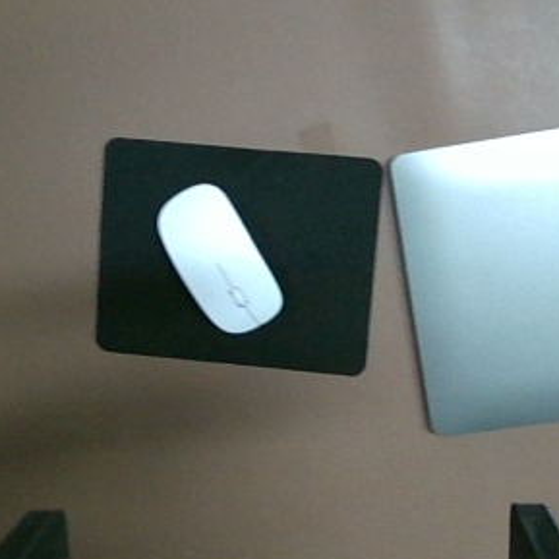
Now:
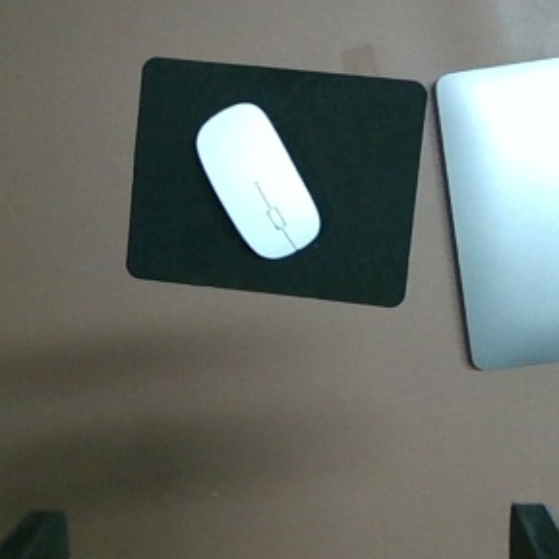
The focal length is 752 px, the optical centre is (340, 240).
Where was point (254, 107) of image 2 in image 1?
[214, 187]
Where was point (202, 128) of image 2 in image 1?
[163, 208]
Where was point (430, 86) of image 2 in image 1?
[385, 163]
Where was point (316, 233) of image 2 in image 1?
[278, 309]
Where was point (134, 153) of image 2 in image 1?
[98, 231]
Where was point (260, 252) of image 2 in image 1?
[224, 327]
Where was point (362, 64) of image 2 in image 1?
[319, 143]
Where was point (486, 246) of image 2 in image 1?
[443, 319]
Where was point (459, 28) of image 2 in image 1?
[413, 106]
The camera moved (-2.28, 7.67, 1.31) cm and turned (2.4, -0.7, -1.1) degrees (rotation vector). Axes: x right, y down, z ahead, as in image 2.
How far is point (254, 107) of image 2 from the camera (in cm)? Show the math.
In image 1: (214, 187)
Lens distortion: small
Corrected for the turn = (214, 187) rotated by (-2.4, 0.7, 1.1) degrees = (224, 216)
Shift in y = 216 - 107 = 109 px
Pixels from centre = 216 - 240 = -24 px
Depth = (focal length * move down - pixels from centre * move ahead) / shift = (752 * 7.67 - (-24) * 1.31) / 109 = (5767.84 - (-31.44)) / 109 = 5799.28 / 109 = 53.2 cm
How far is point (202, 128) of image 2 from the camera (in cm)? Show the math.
In image 1: (163, 208)
Lens distortion: small
Corrected for the turn = (163, 208) rotated by (-2.4, 0.7, 1.1) degrees = (173, 236)
Shift in y = 236 - 128 = 108 px
Pixels from centre = 236 - 240 = -4 px
Depth = (focal length * move down - pixels from centre * move ahead) / shift = (752 * 7.67 - (-4) * 1.31) / 108 = (5767.84 - (-5.24)) / 108 = 5773.08 / 108 = 53.5 cm
